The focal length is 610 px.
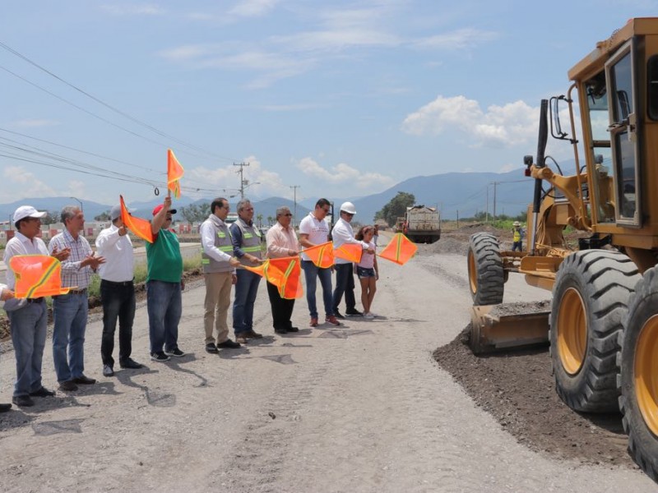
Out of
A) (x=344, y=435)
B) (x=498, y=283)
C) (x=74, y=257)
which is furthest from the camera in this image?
(x=498, y=283)

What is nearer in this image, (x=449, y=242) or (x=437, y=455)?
(x=437, y=455)

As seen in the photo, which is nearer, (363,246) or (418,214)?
(363,246)

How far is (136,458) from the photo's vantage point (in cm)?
440

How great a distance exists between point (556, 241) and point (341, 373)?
4.76 m

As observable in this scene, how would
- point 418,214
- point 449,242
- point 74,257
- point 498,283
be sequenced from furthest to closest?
point 418,214 > point 449,242 > point 498,283 > point 74,257

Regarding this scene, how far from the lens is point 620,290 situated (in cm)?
460

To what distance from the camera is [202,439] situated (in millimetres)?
4758

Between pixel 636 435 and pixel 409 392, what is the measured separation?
7.70ft

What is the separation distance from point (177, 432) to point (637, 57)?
4653mm

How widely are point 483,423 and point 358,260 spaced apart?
5705 millimetres

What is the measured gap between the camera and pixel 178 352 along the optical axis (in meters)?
7.88

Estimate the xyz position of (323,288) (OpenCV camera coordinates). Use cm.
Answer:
(-9, 71, 1023)

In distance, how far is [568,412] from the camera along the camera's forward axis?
5000mm

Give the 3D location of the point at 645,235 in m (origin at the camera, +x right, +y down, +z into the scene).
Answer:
(2.55, -0.09, 4.95)

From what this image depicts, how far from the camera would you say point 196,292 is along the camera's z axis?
16328mm

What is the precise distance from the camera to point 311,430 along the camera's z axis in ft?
16.0

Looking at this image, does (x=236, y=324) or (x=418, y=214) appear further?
(x=418, y=214)

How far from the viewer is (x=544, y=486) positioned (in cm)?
375

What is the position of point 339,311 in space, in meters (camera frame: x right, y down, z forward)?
(0.20, 1.24, 11.73)

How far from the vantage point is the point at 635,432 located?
3887mm

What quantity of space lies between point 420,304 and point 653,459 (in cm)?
852

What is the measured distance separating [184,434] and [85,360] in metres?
3.62
